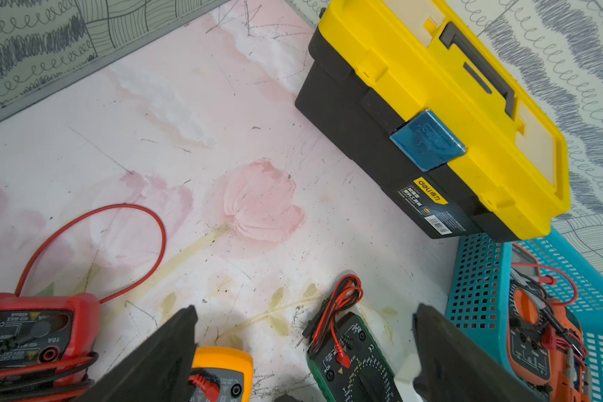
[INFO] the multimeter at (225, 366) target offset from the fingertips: 7 centimeters to the left, 13 centimeters down and 5 centimeters forward
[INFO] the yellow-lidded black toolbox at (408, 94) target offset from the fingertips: 11 centimeters to the right, 6 centimeters up and 20 centimeters forward
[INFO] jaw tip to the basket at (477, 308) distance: 34 centimeters
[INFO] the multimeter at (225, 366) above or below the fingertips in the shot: below
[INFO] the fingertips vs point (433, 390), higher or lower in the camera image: higher
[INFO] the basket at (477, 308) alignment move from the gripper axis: 23 centimeters to the right and 19 centimeters down
